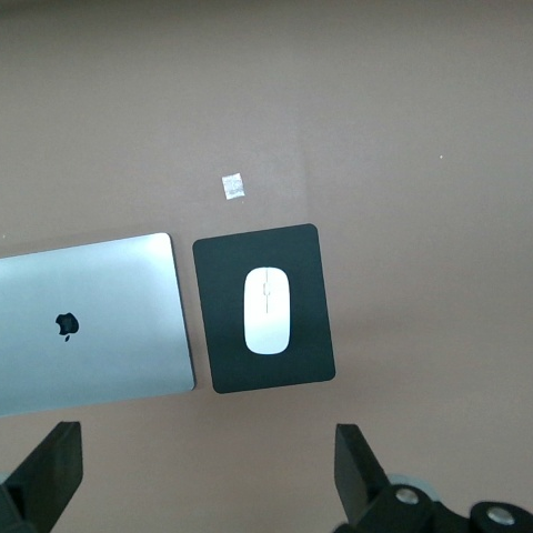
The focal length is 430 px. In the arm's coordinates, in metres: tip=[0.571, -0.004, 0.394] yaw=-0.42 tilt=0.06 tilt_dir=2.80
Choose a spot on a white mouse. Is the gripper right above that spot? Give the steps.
White mouse: pixel (267, 293)
Where the gripper would land: (248, 291)
Error right in the picture ~ 0.024 m
Error up in the picture ~ -0.002 m
Picture right, in the arm's axes = (cos(yaw), sin(yaw)) = (cos(-0.42), sin(-0.42)) = (0.913, -0.408)
Picture up, in the arm's axes = (-sin(yaw), cos(yaw)) = (0.408, 0.913)
Move = error right * picture right + error up * picture up = 0.024 * (0.913, -0.408) + (-0.002) * (0.408, 0.913) = (0.021, -0.012) m
Goal = tip + move = (0.571, -0.004) + (0.021, -0.012) = (0.592, -0.016) m
Distance to move = sqrt(0.021**2 + (-0.012)**2) = 0.024 m
Lined up (within 0.02 m)? 0.024 >= 0.02, so no
